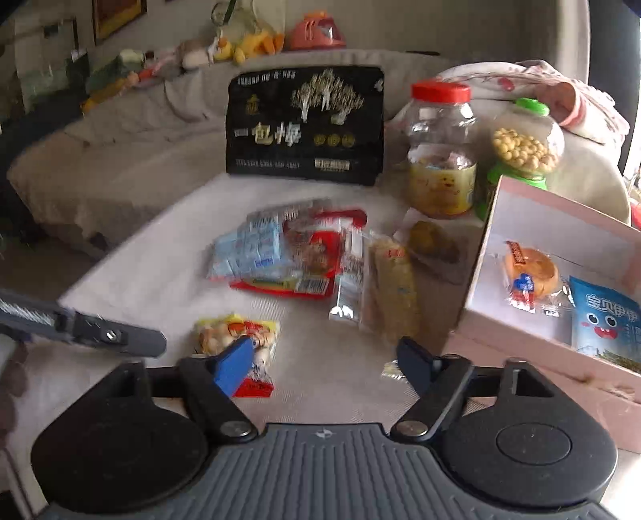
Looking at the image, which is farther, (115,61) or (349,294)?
(115,61)

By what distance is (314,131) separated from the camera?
14.55 inches

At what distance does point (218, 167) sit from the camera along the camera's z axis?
665mm

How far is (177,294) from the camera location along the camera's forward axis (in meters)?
0.246

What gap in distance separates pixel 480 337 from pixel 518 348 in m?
0.021

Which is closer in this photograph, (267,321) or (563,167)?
(267,321)

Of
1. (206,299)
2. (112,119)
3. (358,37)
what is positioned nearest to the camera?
(206,299)

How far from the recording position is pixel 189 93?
106.0cm

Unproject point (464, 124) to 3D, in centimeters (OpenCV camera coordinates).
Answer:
(14.1, -14.6, 25.0)

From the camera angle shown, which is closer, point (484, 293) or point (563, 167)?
point (484, 293)

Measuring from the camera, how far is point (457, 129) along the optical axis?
0.844 feet

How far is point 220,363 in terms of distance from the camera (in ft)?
0.317

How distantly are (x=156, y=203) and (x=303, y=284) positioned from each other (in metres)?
0.578

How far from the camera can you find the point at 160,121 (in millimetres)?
1196

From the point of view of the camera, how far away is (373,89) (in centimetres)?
32.9

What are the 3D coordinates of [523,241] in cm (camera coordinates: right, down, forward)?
(19.6, -2.8, 24.4)

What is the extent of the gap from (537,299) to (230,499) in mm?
239

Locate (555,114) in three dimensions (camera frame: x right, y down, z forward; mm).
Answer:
(291, -195, 251)

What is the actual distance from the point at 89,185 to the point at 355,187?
99.6cm

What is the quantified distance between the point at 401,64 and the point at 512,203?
30.76 inches

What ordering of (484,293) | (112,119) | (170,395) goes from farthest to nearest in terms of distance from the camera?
(112,119), (484,293), (170,395)

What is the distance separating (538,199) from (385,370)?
0.716ft

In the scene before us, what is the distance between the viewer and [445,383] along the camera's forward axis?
74mm
